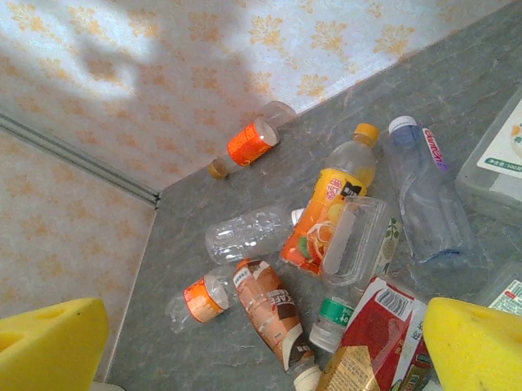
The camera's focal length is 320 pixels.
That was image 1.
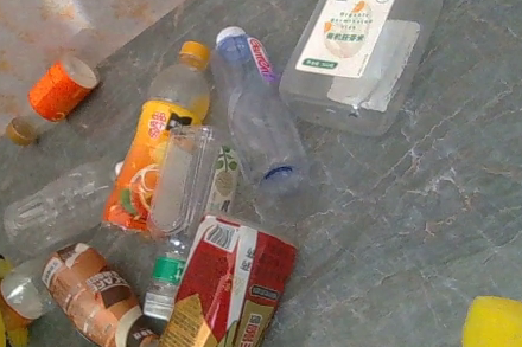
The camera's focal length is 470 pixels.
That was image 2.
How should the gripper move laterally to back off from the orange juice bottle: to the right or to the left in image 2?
right
